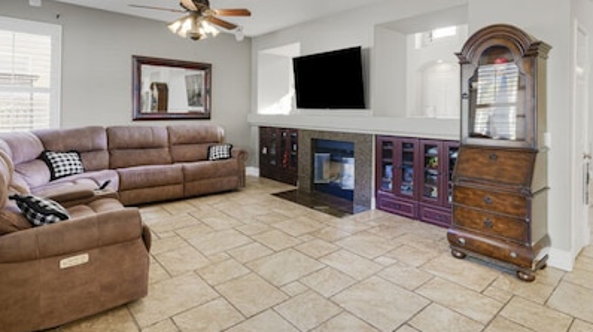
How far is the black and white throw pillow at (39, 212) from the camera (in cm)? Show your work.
Opposite edges: (9, 200), (70, 216)
Real size ≈ 37.8 cm
Size in the image = √((70 - 9)² + (216 - 200)²) = 63 px
Focal length ≈ 360 px
Depth = focal length × real size / size in the image = 360 × 37.8 / 63 = 216.0 cm
